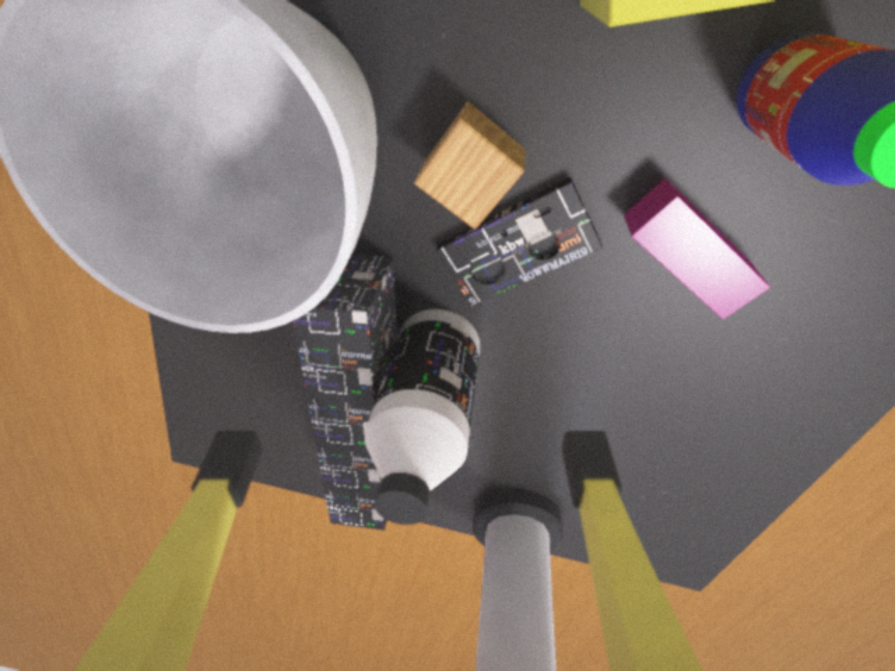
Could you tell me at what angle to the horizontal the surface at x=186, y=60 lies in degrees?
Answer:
75°
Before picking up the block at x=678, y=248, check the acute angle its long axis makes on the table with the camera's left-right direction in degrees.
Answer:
38°
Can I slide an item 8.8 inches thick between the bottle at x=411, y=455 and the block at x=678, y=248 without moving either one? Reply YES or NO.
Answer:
NO
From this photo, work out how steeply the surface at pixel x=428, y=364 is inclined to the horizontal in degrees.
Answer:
90°
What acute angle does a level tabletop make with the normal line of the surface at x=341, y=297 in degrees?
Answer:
0°
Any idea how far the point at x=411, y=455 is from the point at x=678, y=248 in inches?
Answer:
7.8 inches
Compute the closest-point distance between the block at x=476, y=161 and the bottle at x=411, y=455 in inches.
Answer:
3.5 inches
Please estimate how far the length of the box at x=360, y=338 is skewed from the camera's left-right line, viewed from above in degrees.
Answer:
89°
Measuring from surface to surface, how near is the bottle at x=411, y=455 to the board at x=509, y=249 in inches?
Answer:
0.7 inches
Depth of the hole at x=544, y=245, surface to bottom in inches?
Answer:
0.3 inches
